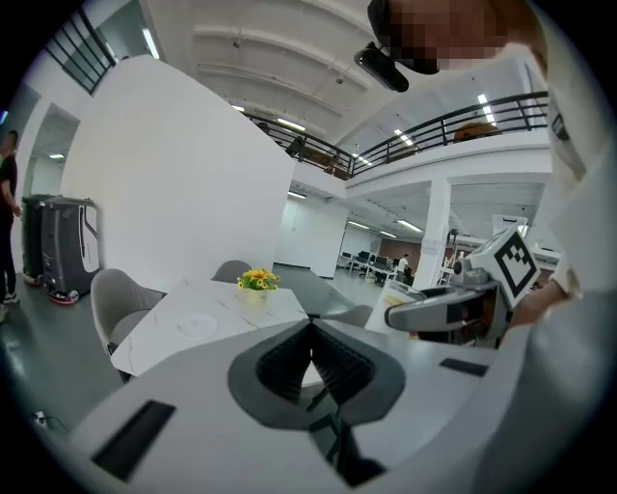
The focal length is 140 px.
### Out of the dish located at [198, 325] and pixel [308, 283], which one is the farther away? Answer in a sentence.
It's pixel [308, 283].

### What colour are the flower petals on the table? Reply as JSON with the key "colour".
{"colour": "yellow"}

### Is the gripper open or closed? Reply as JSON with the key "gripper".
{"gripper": "closed"}

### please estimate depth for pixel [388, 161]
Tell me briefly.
Estimated at 2.75m.

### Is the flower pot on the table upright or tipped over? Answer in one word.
Upright

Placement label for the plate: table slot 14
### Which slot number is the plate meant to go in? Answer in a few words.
Table slot 14

